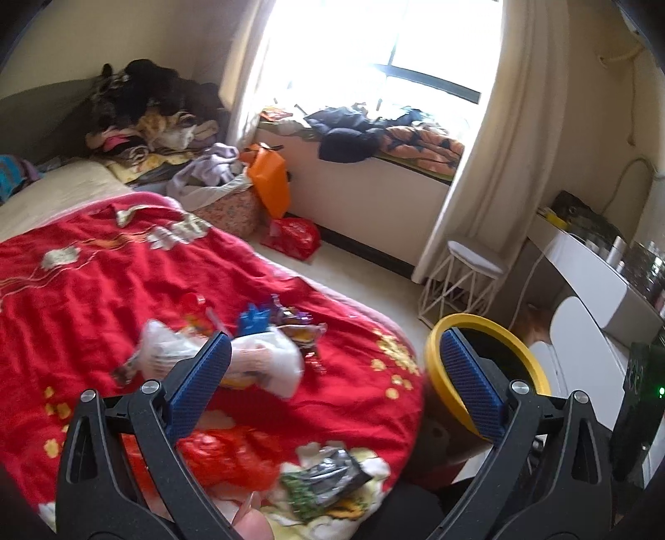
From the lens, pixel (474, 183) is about 1078 millimetres away.
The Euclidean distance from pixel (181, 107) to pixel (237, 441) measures 1761 millimetres.
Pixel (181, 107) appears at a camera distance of 1178 millimetres.
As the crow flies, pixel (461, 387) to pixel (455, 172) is 1407 millimetres.
